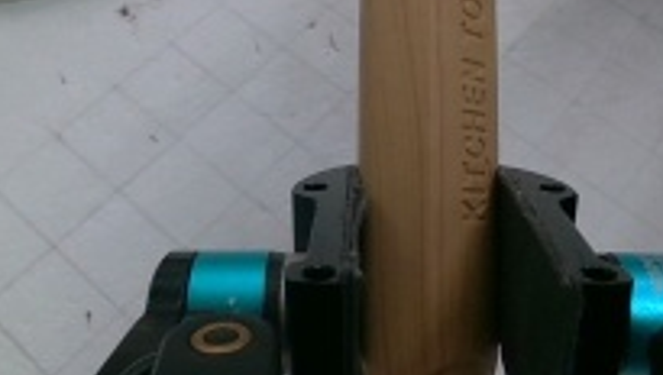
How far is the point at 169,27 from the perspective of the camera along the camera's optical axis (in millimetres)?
198

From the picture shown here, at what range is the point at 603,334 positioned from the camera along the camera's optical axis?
66 millimetres

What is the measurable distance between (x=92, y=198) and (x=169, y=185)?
0.019m

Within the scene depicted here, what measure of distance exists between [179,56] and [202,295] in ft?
0.429

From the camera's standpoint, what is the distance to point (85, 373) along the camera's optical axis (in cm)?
15.2

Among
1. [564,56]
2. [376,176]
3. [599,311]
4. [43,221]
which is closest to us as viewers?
[599,311]

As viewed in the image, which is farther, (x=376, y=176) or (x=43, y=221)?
(x=43, y=221)

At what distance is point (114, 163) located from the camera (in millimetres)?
177

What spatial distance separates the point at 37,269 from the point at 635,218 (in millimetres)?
144

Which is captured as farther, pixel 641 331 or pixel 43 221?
pixel 43 221

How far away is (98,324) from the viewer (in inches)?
6.21

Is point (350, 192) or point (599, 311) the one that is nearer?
point (599, 311)

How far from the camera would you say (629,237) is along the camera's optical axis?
16.9 cm

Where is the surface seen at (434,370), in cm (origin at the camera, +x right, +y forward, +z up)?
(1.2, 8.2, -2.2)

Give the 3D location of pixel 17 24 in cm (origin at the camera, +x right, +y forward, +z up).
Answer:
(-8.7, 19.8, 4.5)

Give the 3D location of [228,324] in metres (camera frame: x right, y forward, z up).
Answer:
(-0.010, 0.067, -0.013)

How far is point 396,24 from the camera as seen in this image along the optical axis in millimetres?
89

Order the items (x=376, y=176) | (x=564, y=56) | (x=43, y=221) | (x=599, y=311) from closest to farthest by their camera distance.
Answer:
1. (x=599, y=311)
2. (x=376, y=176)
3. (x=43, y=221)
4. (x=564, y=56)

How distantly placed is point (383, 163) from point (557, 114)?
11.5 cm

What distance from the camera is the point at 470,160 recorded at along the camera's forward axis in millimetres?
86

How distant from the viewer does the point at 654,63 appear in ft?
0.641

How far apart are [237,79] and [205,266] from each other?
12.0 centimetres
